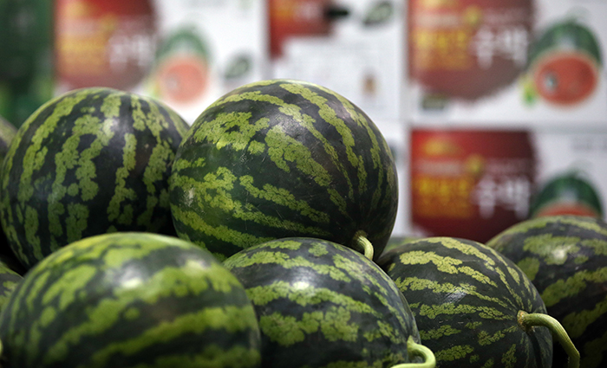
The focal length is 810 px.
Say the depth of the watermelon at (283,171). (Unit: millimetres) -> 892 millimetres
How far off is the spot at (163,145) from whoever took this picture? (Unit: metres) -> 1.007 metres
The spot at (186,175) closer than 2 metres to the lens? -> yes
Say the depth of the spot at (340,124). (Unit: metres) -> 0.930 metres
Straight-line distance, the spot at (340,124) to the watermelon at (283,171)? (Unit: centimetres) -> 9.3 centimetres
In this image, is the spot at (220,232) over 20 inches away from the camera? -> yes
